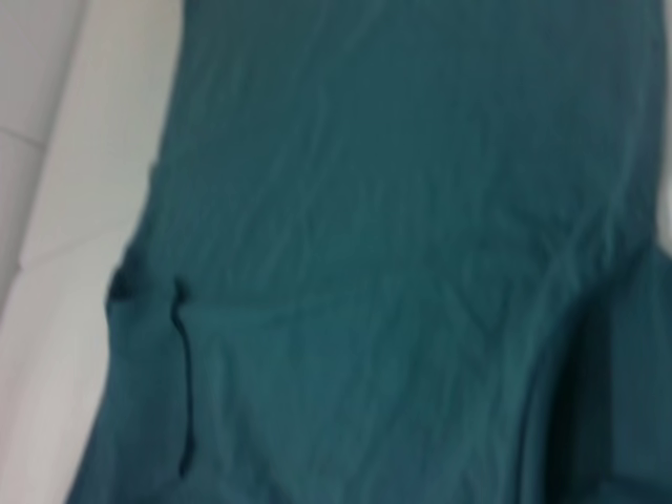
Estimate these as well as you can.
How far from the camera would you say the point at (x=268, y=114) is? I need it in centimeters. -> 56.8
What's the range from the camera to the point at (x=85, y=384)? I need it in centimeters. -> 64.8
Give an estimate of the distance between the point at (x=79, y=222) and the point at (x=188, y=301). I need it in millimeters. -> 326
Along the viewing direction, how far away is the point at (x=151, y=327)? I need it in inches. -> 22.6
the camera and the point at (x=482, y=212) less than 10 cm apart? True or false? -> False.
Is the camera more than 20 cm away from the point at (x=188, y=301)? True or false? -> True.
